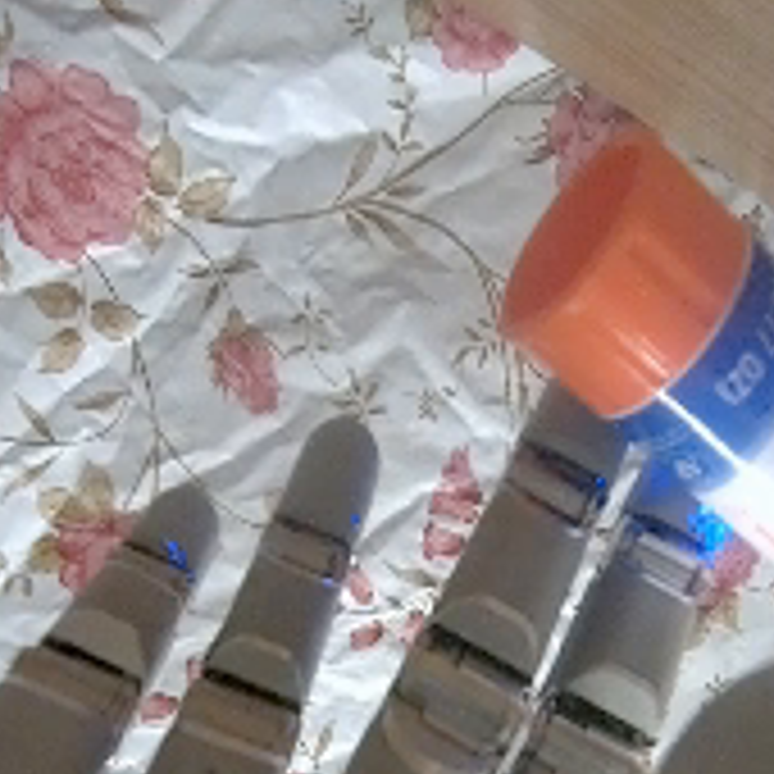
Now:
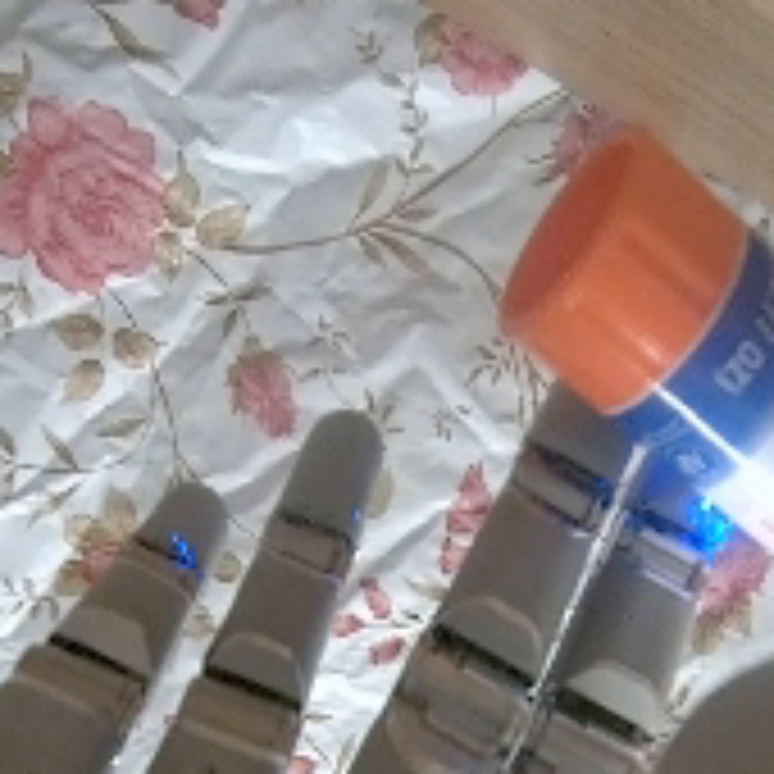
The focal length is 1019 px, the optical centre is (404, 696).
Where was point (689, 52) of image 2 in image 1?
[682, 25]
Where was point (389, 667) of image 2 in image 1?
[370, 653]
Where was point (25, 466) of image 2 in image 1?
[0, 438]
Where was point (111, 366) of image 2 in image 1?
[90, 337]
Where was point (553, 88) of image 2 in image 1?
[546, 67]
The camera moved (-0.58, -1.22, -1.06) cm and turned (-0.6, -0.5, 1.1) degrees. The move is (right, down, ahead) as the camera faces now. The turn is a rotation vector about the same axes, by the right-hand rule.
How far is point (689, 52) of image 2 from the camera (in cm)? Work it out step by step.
Same point in image 1: (682, 25)
Lens distortion: small, but non-square pixels can throw off triangulation
Depth by eye ≈ 41.7 cm
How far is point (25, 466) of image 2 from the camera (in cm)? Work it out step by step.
Same point in image 1: (0, 438)
Lens distortion: small, but non-square pixels can throw off triangulation
Depth by eye ≈ 50.9 cm
